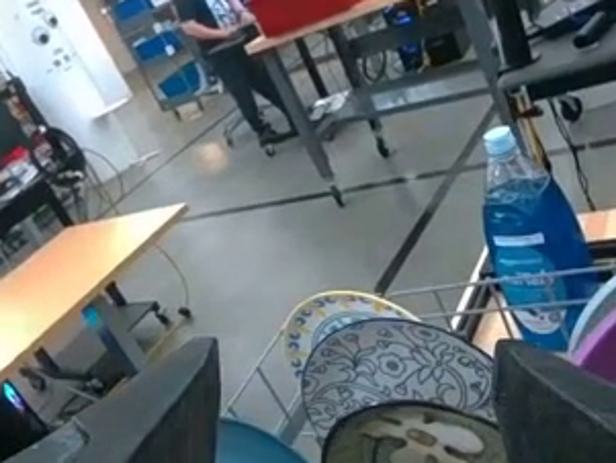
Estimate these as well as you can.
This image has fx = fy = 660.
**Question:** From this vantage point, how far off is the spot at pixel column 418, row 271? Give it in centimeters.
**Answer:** about 275.2cm

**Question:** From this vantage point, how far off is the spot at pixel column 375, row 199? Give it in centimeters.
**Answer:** about 350.6cm

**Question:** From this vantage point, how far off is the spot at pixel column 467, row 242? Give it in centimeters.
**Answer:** about 278.3cm

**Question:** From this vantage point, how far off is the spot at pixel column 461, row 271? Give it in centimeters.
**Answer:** about 261.9cm

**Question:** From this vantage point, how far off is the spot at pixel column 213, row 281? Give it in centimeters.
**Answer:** about 348.6cm

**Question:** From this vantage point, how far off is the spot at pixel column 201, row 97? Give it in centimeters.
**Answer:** about 565.4cm

